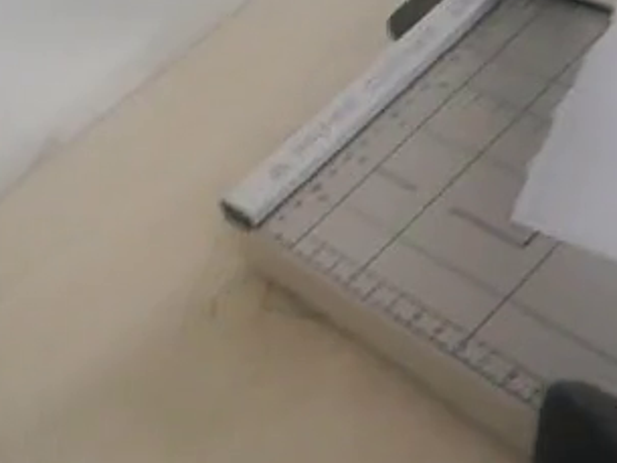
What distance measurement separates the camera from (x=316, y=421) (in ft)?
1.233

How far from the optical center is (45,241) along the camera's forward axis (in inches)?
18.48

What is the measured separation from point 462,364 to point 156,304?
0.152 meters

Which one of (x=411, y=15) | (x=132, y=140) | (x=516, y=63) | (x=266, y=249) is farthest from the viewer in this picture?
(x=132, y=140)

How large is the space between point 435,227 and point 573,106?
80 mm

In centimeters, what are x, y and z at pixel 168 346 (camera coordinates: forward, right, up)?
(41.3, -6.0, -4.9)

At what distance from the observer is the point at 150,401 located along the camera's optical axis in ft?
1.305

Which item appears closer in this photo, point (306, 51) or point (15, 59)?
point (15, 59)

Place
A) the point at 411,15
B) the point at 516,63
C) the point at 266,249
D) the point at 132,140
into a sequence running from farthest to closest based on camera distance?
the point at 132,140
the point at 411,15
the point at 516,63
the point at 266,249

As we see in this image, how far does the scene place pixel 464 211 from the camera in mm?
380

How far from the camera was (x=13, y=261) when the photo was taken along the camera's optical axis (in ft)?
1.529

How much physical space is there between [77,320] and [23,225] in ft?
0.244

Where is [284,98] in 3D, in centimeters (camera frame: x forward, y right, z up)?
(49.9, -1.3, 6.8)

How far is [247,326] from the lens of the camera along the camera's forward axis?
411mm

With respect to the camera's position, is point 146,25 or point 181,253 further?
point 146,25

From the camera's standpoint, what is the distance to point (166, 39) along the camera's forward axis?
53.0 centimetres

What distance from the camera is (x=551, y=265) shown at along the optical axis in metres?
0.356

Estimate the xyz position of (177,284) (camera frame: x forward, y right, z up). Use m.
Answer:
(0.435, -0.059, -0.024)

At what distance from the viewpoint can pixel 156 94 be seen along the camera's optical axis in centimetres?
52.4

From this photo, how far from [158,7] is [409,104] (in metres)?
0.167

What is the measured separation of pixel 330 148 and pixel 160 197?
0.342 feet

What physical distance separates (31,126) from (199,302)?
14.5 cm

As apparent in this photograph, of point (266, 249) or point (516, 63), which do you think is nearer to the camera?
point (266, 249)
